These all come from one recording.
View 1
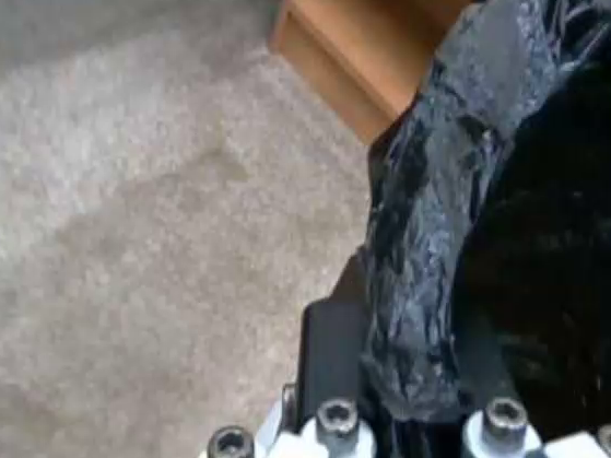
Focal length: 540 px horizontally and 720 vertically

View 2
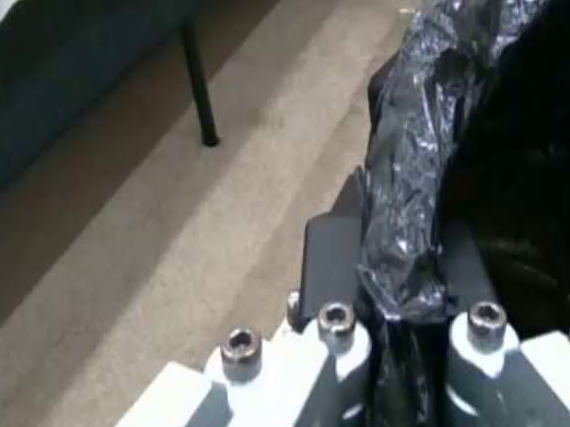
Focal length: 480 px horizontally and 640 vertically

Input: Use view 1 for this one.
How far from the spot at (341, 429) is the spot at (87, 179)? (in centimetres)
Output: approx. 51 cm
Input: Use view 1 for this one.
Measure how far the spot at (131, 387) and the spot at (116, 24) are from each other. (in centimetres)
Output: approx. 39 cm
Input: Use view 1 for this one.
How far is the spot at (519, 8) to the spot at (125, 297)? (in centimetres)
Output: approx. 43 cm
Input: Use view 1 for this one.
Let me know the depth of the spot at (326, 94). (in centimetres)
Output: approx. 80 cm
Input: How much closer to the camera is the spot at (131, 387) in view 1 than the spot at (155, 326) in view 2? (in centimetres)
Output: 18 cm
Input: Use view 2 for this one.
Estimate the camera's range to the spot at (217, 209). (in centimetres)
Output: approx. 75 cm
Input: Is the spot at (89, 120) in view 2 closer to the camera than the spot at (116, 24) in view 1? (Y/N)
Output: N
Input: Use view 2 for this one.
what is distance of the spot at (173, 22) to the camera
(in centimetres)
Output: approx. 69 cm
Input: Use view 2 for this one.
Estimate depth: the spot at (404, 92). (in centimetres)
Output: approx. 11 cm
